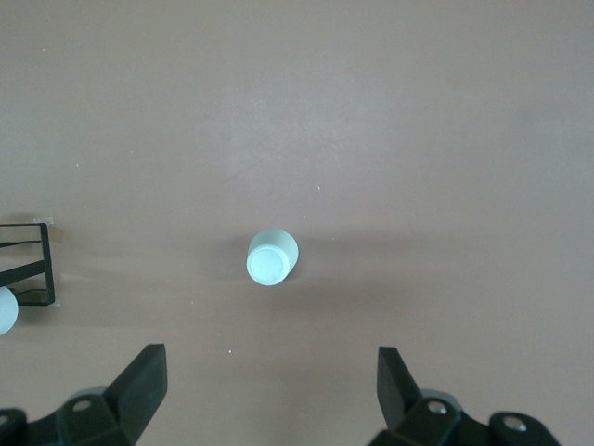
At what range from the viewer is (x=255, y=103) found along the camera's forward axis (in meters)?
0.524

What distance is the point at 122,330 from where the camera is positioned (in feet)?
1.891

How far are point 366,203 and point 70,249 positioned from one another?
46.7cm

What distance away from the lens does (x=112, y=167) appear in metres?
0.542

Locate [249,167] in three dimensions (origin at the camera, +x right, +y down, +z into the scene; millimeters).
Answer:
(-75, -85, 537)

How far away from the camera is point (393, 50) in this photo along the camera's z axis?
50.8 cm

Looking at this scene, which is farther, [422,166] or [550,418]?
[550,418]

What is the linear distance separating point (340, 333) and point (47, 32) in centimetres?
62.4

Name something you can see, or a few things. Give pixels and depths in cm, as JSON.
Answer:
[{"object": "mint cup", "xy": [273, 256], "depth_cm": 46.1}]

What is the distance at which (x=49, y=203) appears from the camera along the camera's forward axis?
0.552m

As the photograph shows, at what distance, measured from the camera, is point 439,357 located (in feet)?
1.862

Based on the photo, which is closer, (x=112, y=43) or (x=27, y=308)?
(x=112, y=43)

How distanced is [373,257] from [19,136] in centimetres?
56.9

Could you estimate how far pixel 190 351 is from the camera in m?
0.578

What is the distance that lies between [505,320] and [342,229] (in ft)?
0.961

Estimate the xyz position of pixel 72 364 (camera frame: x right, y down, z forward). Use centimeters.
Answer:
(-37.4, 23.1, 58.6)

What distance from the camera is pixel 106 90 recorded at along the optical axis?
527 millimetres
